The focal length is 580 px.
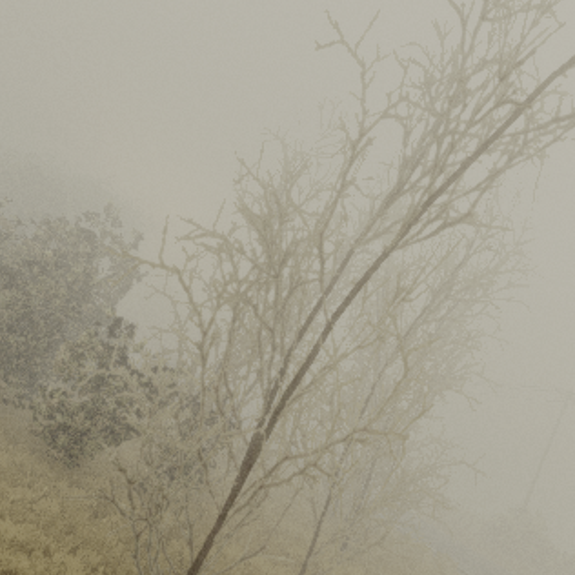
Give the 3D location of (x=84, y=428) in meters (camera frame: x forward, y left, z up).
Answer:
(13.02, 4.61, -3.23)

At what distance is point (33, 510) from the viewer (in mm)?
11233

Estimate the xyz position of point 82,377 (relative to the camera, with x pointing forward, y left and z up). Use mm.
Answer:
(13487, 4807, -2144)

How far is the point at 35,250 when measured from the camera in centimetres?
1842

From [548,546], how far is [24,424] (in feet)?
112

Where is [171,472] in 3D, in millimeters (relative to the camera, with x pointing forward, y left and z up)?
(14962, 3023, -4853)

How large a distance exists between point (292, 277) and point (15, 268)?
12667mm

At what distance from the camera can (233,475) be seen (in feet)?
74.3

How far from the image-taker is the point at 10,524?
886 centimetres

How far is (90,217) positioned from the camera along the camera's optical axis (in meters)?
23.0

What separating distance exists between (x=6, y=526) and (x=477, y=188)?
8.57 meters

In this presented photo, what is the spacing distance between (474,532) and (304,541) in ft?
109

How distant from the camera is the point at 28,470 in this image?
12501 millimetres

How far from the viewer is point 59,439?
13.4 meters

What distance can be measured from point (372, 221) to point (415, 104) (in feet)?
7.13

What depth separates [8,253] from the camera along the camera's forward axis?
69.0 feet

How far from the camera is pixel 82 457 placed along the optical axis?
14.3 meters
